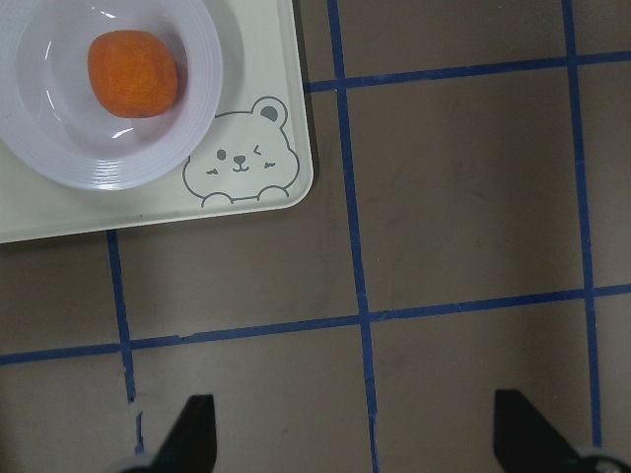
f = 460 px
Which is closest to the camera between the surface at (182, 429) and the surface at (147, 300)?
surface at (182, 429)
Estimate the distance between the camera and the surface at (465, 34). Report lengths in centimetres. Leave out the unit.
45.6
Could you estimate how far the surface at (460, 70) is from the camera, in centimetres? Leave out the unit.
45.8
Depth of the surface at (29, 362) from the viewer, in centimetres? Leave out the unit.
46.0
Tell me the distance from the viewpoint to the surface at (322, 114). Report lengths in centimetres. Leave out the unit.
45.8
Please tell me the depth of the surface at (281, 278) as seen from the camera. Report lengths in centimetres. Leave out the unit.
46.6
